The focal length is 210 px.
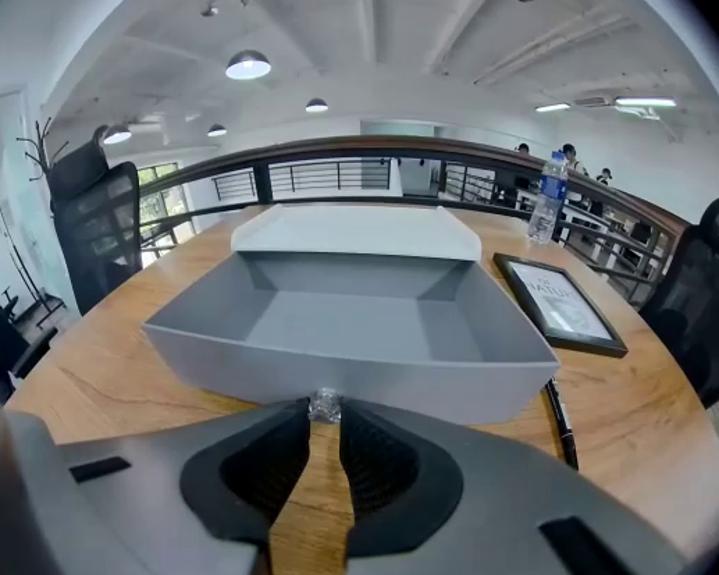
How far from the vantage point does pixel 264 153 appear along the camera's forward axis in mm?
703

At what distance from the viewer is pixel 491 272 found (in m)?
0.317

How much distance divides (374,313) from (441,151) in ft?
2.443

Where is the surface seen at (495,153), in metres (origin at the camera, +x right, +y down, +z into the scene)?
(0.510, -0.488, 0.654)

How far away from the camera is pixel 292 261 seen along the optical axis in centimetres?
21.9

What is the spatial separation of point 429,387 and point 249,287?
0.212 m

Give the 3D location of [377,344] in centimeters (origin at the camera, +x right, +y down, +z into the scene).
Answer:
(1.5, 4.6, 16.9)

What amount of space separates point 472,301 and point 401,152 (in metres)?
0.706

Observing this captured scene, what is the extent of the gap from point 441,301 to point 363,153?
2.291 feet

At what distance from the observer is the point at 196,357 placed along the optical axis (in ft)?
0.333

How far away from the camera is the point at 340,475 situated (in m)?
0.097

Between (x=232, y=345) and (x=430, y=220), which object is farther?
(x=430, y=220)

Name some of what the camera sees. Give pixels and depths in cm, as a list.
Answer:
- drawer [342,326]: 18.6 cm

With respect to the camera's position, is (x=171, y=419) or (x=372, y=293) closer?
(x=171, y=419)

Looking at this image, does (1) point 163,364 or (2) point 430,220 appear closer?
(1) point 163,364

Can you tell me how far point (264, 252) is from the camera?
212 millimetres

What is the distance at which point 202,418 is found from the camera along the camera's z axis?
11.1cm

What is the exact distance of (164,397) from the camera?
4.58 inches
